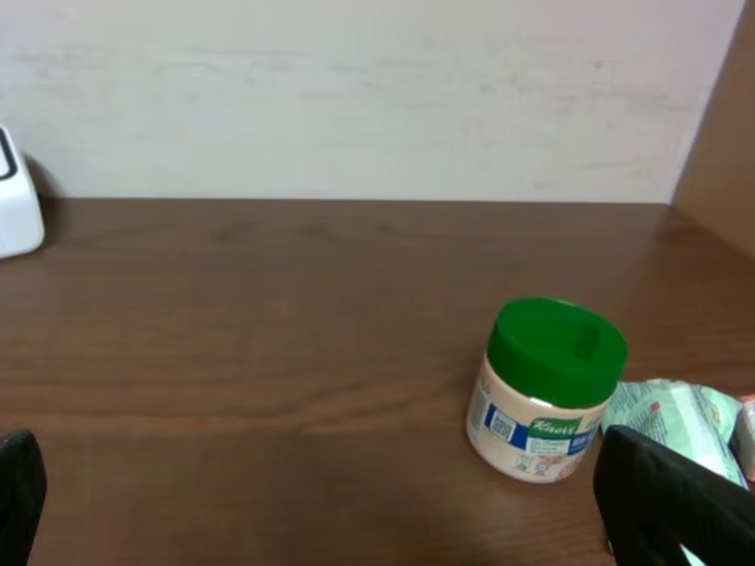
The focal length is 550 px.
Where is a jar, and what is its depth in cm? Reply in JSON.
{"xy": [556, 352], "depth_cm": 26.2}
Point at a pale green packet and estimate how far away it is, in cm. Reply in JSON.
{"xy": [683, 415], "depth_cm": 29.8}
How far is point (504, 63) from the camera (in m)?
0.570
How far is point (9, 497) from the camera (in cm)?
8.2
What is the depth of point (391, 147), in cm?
60.3
